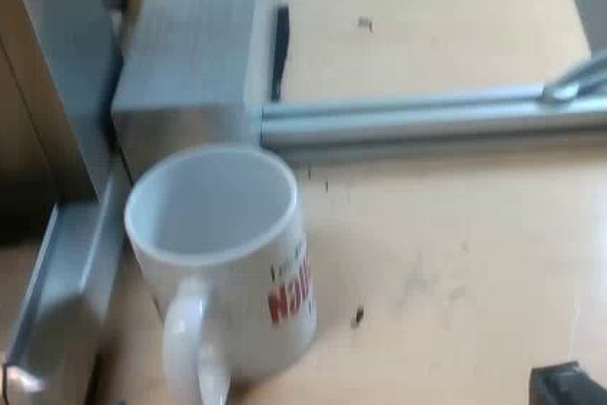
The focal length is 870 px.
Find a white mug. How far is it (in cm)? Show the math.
Location: (212, 213)
Edges: (196, 147), (255, 379)
Apparent size = sqrt((255 - 196)^2 + (379 - 147)^2) = 239 px
Physical size ≈ 12.0 cm
Distance from the camera = focal length * physical size / apparent size = 870 * 12.0 / 239 = 43.7 cm
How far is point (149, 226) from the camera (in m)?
0.42
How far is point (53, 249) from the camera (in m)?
0.45
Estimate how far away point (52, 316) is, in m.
0.42
